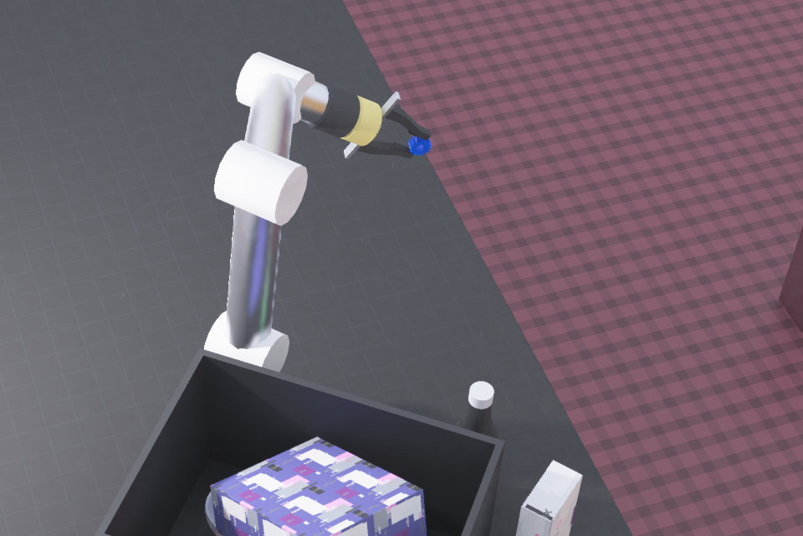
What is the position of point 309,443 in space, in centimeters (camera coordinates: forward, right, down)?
(209.4, -11.6, 22.0)

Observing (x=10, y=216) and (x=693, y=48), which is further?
(x=693, y=48)

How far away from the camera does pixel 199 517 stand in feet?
7.138

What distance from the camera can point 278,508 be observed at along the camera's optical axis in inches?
76.69

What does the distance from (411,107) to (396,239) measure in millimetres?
1566

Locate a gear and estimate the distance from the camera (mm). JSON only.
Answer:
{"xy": [419, 146], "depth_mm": 2495}

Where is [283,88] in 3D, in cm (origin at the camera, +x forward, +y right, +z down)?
(225.8, -15.9, -24.3)

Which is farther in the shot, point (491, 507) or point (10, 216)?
point (10, 216)

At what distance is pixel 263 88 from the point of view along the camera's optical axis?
7.387 ft

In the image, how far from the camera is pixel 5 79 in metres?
2.735

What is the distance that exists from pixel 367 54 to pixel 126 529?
3.670ft

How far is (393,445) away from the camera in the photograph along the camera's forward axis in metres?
2.082

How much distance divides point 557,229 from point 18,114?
1.497 m

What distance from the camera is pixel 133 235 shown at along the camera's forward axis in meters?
2.513

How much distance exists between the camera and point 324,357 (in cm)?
237.3

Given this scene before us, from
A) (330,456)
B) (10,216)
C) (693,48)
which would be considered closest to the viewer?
(330,456)

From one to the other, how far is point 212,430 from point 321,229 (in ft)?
1.516

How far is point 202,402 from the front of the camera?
2.136 m
